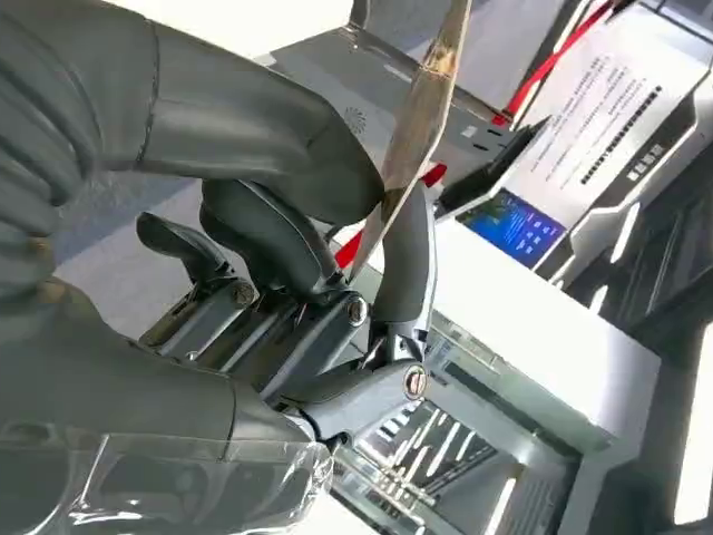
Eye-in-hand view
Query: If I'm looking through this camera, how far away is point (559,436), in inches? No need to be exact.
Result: 129 inches
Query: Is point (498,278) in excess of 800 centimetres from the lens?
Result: nope
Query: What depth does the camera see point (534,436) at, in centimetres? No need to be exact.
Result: 346 centimetres
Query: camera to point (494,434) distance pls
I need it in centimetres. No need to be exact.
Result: 350 centimetres
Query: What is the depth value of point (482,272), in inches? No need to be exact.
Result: 136 inches
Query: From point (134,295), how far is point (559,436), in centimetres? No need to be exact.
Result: 286 centimetres
